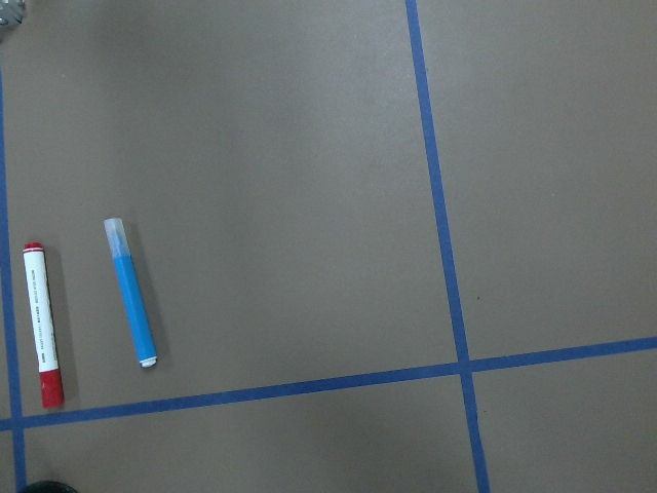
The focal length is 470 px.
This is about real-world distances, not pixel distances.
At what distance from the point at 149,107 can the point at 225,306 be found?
19.8 cm

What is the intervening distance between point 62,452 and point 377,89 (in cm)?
42.3

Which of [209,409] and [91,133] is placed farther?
[91,133]

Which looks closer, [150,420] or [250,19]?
[150,420]

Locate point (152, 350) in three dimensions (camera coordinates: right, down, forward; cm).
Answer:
(-15.1, 9.1, 40.5)

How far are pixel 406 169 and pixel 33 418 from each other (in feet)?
1.290

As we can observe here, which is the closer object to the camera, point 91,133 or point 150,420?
point 150,420

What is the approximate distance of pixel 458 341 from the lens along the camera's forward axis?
1.338ft

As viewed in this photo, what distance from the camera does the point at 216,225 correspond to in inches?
16.72

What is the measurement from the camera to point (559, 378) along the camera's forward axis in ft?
1.320

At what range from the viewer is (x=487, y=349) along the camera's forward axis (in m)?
0.406

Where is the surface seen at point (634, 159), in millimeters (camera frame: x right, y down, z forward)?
(272, -76, 419)

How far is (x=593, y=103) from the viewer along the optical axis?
42.6 centimetres

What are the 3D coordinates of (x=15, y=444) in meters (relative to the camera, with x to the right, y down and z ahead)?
(-0.272, 0.173, 0.409)

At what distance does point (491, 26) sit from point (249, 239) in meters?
0.296

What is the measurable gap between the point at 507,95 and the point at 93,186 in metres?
0.386

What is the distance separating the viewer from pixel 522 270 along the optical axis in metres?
0.413

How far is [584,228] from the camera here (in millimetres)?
414

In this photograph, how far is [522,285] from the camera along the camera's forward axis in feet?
1.349

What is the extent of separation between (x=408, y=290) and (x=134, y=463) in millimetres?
278

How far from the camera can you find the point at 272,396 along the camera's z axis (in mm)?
407
